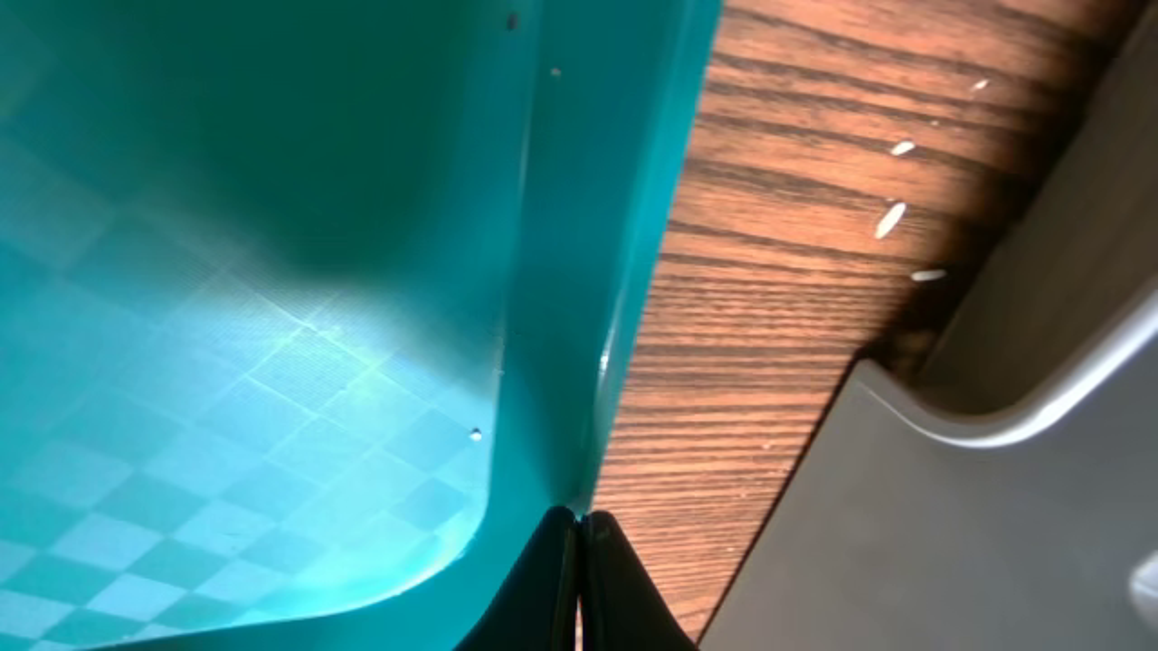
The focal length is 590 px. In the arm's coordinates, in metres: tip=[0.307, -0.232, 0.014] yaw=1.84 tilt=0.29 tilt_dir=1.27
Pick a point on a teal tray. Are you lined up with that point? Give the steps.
Teal tray: at (335, 192)
Where the gripper would land: (549, 445)
Gap right in the image ≈ -0.027 m
Gap up in the image ≈ 0.052 m
Image right, in the arm's axes = (cos(yaw), sin(yaw)) = (cos(1.84), sin(1.84)) = (-0.266, 0.964)
Image up, in the arm's axes = (-sin(yaw), cos(yaw)) = (-0.964, -0.266)
Move = gap right · image right + gap up · image up = -0.027 · (-0.266, 0.964) + 0.052 · (-0.964, -0.266) = (-0.043, -0.040) m
Goal = tip + move = (0.307, -0.232) + (-0.043, -0.040) = (0.264, -0.272) m
Distance to move = √((-0.043)² + (-0.040)²) = 0.059 m
Lined up (within 0.02 m)? 0.059 ≥ 0.02, so no
